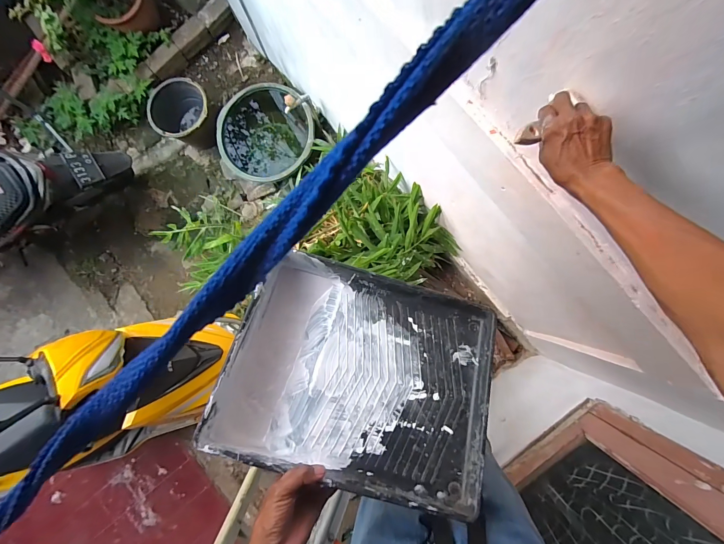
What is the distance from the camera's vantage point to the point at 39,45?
154.2 centimetres

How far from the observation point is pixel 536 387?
1454 mm

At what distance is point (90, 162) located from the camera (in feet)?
6.633

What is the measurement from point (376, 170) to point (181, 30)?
5.572 feet

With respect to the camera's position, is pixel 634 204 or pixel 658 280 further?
pixel 634 204

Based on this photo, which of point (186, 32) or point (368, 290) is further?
point (186, 32)

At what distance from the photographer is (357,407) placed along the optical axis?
0.473 m

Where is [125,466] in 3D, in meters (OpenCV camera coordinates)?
(-1.558, 1.280, 2.215)

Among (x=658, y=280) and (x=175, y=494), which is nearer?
(x=658, y=280)

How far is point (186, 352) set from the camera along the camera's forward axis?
132.5cm

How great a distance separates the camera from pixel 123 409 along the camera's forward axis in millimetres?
1196

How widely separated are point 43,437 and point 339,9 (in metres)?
2.087

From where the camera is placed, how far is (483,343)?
50.7cm

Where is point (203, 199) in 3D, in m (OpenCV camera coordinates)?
(-1.031, -0.471, 2.196)

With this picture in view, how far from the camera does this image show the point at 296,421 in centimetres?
46.6

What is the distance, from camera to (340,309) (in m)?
0.529

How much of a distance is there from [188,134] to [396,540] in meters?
2.308

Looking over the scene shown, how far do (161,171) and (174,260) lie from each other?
0.600 metres

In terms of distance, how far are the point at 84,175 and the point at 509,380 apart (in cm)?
268.6

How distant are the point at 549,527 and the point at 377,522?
2.741 ft

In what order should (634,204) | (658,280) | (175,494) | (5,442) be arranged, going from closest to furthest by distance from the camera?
(658,280) → (634,204) → (5,442) → (175,494)

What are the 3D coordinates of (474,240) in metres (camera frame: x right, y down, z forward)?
(0.452, -0.128, 1.353)

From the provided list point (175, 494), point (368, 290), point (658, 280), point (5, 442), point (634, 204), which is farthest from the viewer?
point (175, 494)
